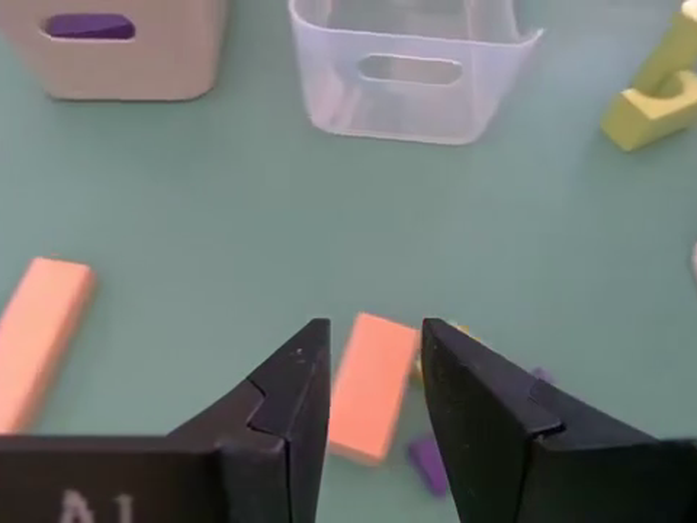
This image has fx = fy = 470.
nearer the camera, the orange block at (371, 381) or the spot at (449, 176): the orange block at (371, 381)
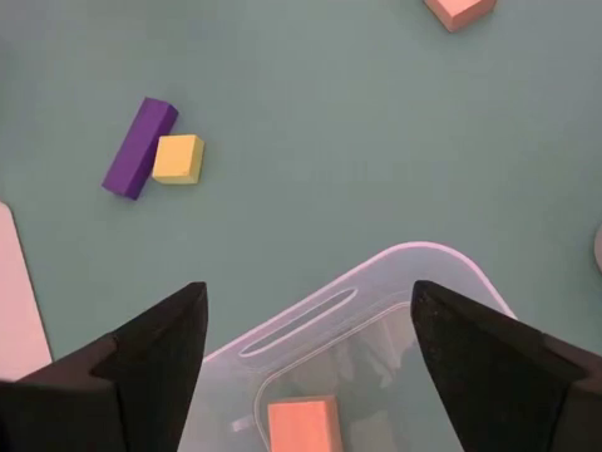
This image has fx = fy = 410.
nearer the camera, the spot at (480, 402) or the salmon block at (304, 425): the spot at (480, 402)
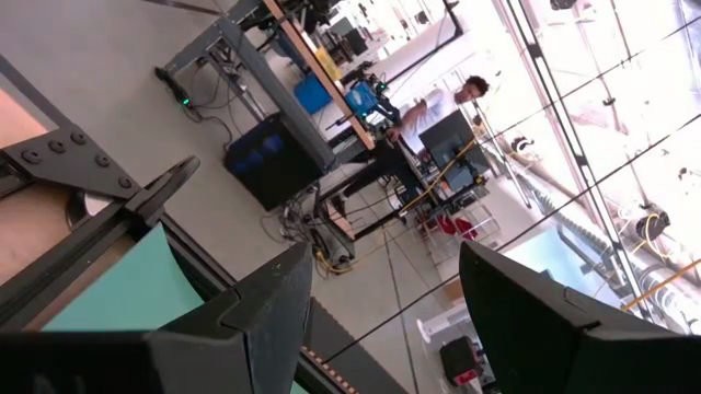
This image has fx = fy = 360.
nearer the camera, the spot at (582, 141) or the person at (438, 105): the person at (438, 105)
